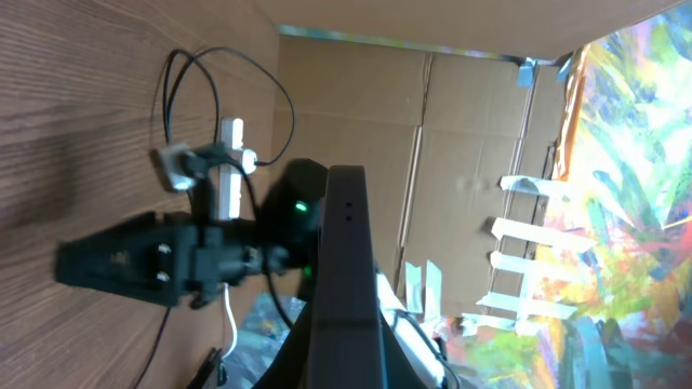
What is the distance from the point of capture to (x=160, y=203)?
482 millimetres

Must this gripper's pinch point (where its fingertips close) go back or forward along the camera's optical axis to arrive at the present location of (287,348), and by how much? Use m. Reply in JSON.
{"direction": "back", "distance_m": 0.028}

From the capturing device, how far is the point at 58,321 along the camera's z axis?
328 mm

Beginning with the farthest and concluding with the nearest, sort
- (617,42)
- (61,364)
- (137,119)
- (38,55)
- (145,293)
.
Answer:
(617,42)
(137,119)
(61,364)
(38,55)
(145,293)

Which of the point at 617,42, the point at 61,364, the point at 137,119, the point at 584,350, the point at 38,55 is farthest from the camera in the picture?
the point at 584,350

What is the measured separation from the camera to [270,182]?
109.8 cm

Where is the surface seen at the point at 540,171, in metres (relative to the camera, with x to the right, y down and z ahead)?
(0.594, -0.074, 1.075)

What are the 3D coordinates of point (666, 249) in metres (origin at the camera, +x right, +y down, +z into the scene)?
(1.031, 0.173, 1.121)

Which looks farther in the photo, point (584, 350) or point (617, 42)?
point (584, 350)

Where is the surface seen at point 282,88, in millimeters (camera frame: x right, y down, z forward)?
(-192, -321, 1048)

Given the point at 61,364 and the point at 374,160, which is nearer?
the point at 61,364

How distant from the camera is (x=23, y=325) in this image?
11.51 inches

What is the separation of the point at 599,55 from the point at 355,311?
4.148ft

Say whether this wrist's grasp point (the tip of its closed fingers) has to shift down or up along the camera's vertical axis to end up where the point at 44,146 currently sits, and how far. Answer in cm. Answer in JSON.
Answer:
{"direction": "up", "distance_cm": 7.5}

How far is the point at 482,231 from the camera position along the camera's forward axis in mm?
1118

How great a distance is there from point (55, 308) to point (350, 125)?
863mm

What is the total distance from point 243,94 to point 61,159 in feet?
1.623

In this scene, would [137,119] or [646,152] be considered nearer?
[137,119]

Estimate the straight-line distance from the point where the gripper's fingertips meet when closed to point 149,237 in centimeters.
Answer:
21.7

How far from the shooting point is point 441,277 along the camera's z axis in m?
1.150

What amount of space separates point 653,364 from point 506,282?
0.608 metres

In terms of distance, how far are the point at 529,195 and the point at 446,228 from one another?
10.84 inches

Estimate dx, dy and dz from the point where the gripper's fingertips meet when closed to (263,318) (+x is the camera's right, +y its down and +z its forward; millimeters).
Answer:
(-290, 393, 1123)

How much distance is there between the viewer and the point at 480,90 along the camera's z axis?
1036 millimetres

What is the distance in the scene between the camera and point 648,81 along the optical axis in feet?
3.349

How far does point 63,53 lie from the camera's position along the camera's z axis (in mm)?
301

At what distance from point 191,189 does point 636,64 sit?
4.157 feet
